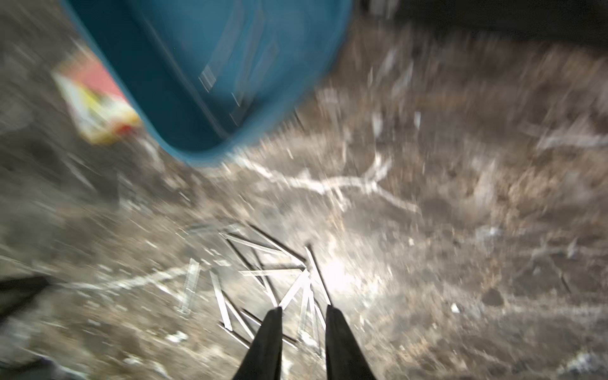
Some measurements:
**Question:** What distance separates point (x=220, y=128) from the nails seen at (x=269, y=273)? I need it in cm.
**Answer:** 14.7 centimetres

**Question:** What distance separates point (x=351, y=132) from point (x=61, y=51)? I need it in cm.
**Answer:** 34.3 centimetres

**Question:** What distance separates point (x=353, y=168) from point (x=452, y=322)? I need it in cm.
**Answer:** 15.7 centimetres

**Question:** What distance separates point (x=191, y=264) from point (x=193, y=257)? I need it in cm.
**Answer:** 0.9 centimetres

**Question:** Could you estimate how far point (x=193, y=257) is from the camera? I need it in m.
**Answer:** 0.251 metres

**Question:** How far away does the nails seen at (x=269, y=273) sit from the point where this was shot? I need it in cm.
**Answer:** 22.9 centimetres

